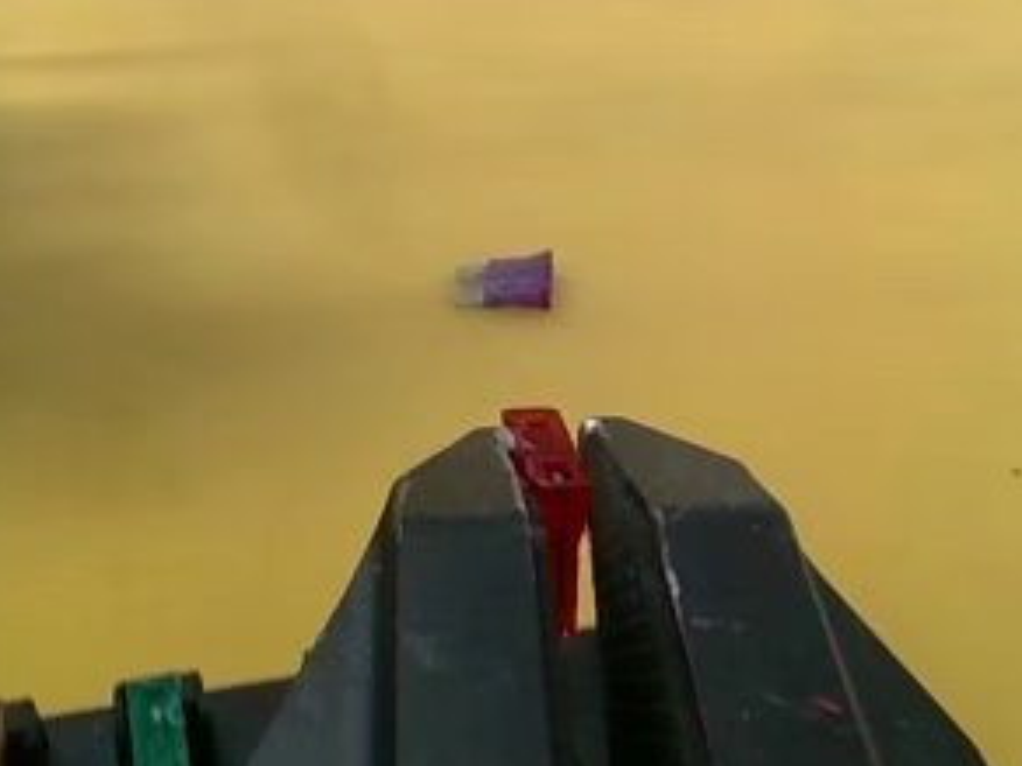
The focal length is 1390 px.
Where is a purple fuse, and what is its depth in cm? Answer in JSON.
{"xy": [502, 285], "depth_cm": 24.4}
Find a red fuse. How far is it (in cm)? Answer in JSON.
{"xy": [540, 442], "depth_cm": 10.4}
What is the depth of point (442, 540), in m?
0.078
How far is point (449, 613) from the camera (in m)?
0.072
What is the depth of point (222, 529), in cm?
18.6
